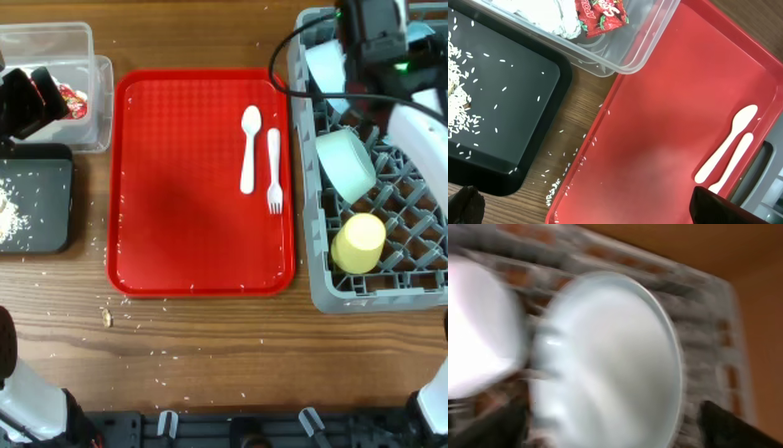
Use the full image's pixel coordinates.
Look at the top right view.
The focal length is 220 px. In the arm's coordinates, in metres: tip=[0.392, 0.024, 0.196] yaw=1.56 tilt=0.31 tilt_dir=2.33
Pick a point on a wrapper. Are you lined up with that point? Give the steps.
Wrapper: pixel (600, 15)
Going straight down, the gripper lands at: (552, 112)
Offset right in the image ≈ 0.050 m
Offset up in the image ≈ 0.110 m
Image right, in the arm's axes = (cos(yaw), sin(yaw)) = (cos(1.56), sin(1.56)) = (0.011, 1.000)
Image up, in the arm's axes = (-sin(yaw), cos(yaw)) = (-1.000, 0.011)
Move = offset right × image right + offset up × image up = 0.050 × (0.011, 1.000) + 0.110 × (-1.000, 0.011) = (-0.109, 0.051) m
Goal = tip + move = (0.392, 0.024) + (-0.109, 0.051) = (0.283, 0.075) m
Length of the move = √((-0.109)² + 0.051²) = 0.120 m
Lined up (within 0.02 m)? 0.120 ≥ 0.02, so no
